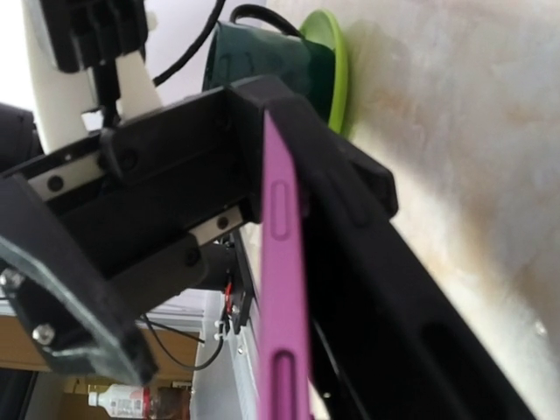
1. does the camera sit more than 10cm from the point at [465, 118]
True or false?
True.
2. What distance separates the point at [183, 295] from the point at [182, 308] in cm? Just the number.
3
3. Of the point at [182, 308] and the point at [515, 24], which lies nearer to the camera?
point at [515, 24]
4. Which of the point at [183, 295] and the point at [135, 61] is the camera farther from?
point at [183, 295]
5. At what distance from the camera does the point at [185, 276] appear in cm? Just the number.
17
6. Taking depth into account, what's the distance between the point at [465, 118] and the point at [515, 24] in cm? Just the number.
4
